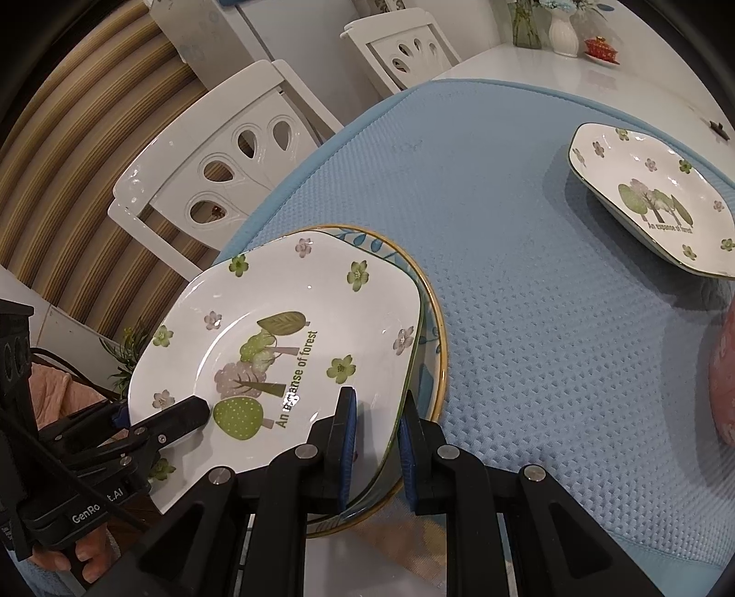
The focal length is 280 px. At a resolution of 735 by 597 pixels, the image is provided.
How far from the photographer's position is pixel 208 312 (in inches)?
7.29

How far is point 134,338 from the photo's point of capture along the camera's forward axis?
1106 mm

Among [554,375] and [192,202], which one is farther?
[192,202]

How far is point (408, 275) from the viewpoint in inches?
5.50

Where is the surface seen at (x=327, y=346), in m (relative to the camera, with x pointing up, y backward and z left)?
(-0.012, -0.159, 0.024)

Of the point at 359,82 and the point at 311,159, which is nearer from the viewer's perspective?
the point at 311,159

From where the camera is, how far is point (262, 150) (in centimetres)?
35.0

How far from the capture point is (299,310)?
0.579ft

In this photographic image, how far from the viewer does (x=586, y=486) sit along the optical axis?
0.307 ft

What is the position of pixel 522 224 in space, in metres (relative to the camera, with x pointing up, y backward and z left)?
(0.072, -0.169, -0.108)

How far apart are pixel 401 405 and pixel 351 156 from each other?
275mm

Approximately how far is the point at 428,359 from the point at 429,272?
0.07 m

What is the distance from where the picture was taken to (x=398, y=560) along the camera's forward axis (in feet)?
0.38

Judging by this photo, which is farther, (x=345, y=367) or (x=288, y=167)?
(x=288, y=167)

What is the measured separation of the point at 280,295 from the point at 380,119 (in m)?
0.28

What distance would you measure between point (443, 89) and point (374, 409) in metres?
0.44

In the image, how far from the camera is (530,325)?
0.14m
